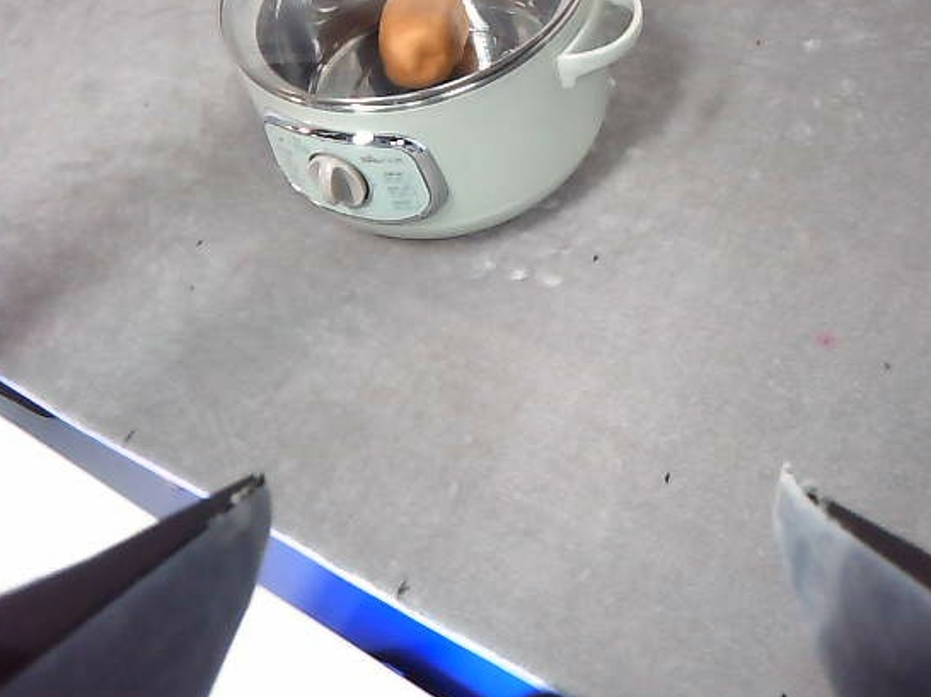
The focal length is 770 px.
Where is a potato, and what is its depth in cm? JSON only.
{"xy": [420, 31], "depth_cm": 51.5}
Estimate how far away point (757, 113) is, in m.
0.568
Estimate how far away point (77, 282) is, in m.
0.573
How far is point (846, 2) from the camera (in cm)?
61.2
